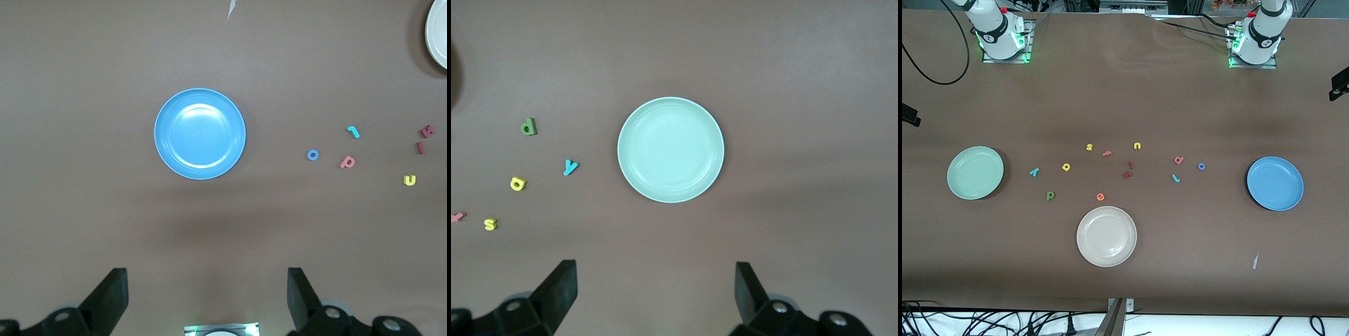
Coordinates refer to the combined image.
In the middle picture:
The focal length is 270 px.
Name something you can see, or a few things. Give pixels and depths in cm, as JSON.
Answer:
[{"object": "green plate", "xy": [670, 150], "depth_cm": 52.4}]

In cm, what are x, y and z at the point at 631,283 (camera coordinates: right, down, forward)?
(-9.8, 25.2, 59.3)

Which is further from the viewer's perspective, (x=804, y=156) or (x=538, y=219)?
(x=538, y=219)

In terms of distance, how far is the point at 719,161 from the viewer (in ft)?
1.668

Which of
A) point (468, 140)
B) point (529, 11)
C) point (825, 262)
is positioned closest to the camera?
point (529, 11)

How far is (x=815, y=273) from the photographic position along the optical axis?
581 millimetres

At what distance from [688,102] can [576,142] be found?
0.757ft

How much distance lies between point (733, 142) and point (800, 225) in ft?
0.737

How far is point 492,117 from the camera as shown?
0.518 metres

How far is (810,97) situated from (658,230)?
0.396 meters

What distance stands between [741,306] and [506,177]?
55.8 cm

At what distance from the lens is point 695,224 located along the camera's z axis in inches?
22.07

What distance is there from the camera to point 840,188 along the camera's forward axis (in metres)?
0.541

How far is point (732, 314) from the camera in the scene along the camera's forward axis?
606mm

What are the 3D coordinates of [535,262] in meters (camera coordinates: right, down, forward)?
(-0.306, 0.204, 0.585)

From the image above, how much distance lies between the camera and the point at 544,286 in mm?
121

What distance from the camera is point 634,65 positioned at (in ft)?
1.624
